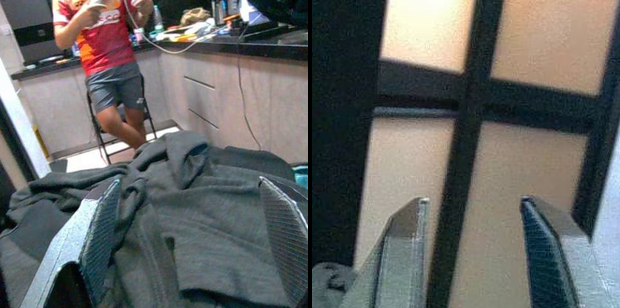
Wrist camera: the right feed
Tell me the distance from the camera to the panelled door near (x=510, y=61).
Answer: 0.837 m.
Length of the straight line joining the panelled door near (x=510, y=61) and point (x=453, y=58)?
Answer: 0.117 m.
Estimate the distance that separates point (x=568, y=247) and point (x=467, y=142).
Answer: 0.752 m.
farther from camera: point (x=607, y=224) or point (x=568, y=247)?
Answer: Point (x=607, y=224).
